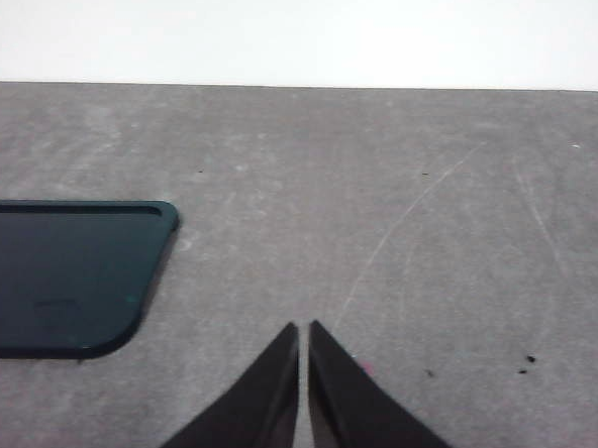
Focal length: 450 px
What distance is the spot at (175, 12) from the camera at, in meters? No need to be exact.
0.63
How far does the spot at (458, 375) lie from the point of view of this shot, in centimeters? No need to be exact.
25
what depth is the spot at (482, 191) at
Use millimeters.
431
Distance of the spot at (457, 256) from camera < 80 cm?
Yep.
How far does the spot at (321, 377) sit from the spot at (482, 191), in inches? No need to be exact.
15
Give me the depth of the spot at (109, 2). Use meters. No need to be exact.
0.63
